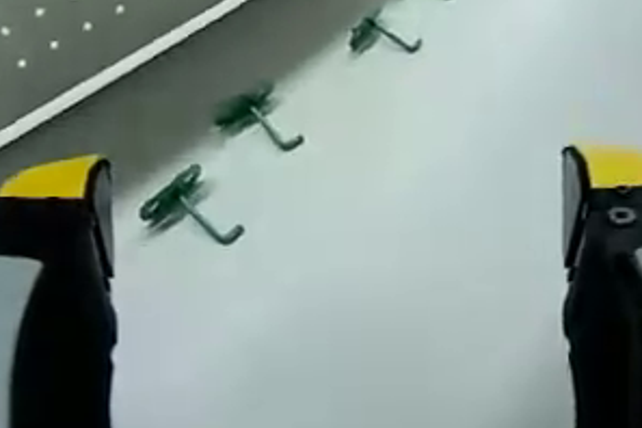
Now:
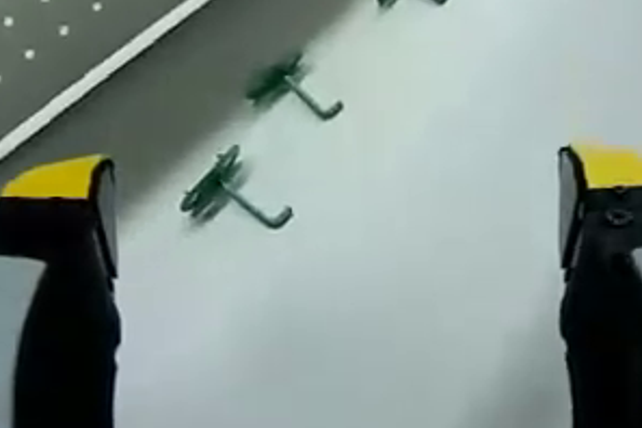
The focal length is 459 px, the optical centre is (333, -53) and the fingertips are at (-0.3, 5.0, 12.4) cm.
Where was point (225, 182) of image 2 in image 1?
[183, 197]
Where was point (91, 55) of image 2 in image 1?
[78, 71]
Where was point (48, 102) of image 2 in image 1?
[34, 110]
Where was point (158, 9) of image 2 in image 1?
[144, 37]
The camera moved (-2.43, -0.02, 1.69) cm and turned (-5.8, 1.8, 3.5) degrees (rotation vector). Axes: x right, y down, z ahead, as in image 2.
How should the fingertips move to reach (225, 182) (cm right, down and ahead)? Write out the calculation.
Match in image 1: (183, 197)
Lens distortion: too large to triangulate
Estimated depth ≈ 20.3 cm
Right of the camera ≈ -5.4 cm
Down from the camera ≈ 11.7 cm
Offset = (right, down, depth) − fingertips = (-5.4, 11.7, 20.3) − (-0.3, 5.0, 12.4) = (-5.1, 6.7, 7.9) cm
Would the fingertips close on that exact spot? no
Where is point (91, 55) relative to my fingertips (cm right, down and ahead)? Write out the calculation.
Match in image 1: (78, 71)
Lens distortion: too large to triangulate
Estimated depth ≈ 25.1 cm
Right of the camera ≈ -15.1 cm
Down from the camera ≈ 6.7 cm
Offset = (right, down, depth) − fingertips = (-15.1, 6.7, 25.1) − (-0.3, 5.0, 12.4) = (-14.8, 1.7, 12.7) cm
Would the fingertips close on that exact spot? no
